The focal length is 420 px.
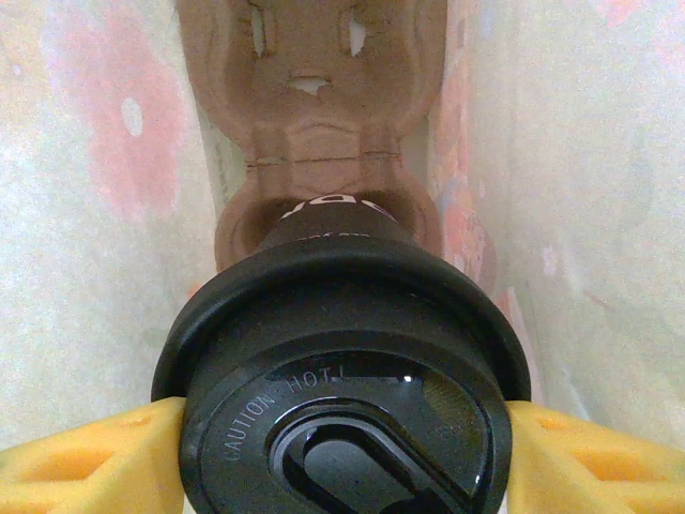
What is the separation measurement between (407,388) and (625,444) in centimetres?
3.8

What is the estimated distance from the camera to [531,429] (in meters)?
0.08

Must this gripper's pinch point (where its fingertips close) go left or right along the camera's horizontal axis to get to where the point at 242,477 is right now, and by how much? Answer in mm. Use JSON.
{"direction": "left", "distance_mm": 20}

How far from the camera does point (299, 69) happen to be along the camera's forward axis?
173mm

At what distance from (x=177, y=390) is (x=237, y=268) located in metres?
0.03

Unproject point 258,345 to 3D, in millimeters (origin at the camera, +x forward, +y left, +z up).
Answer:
(74, 15, -15)

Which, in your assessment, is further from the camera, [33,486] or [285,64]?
[285,64]

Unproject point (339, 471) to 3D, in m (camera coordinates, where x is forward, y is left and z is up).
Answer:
(0.080, 0.000, -0.040)

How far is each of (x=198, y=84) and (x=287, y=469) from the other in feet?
0.48

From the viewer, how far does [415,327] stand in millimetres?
76

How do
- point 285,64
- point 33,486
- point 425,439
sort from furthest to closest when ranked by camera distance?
point 285,64 → point 425,439 → point 33,486

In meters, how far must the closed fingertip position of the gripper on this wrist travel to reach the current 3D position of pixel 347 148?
0.12

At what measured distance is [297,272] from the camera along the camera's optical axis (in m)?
0.08

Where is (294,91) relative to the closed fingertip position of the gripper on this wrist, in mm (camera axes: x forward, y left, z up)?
(81, 20, 106)

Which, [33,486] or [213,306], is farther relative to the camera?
[213,306]

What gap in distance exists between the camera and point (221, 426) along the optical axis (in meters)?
0.08

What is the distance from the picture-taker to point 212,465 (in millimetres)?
79

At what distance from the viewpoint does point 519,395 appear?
94 mm

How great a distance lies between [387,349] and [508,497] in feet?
0.14

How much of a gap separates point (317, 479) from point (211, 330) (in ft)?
0.12

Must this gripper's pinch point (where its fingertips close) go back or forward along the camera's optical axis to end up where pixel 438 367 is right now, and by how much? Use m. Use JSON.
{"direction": "back", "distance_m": 0.018}

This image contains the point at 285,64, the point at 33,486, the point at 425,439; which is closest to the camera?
the point at 33,486

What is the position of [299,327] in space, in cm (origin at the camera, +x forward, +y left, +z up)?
(7.4, 0.8, -1.2)

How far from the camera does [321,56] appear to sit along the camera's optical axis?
0.17 m

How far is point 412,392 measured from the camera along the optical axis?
0.251 feet

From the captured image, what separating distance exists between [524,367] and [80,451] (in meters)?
0.09

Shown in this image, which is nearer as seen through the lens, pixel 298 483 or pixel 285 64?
pixel 298 483
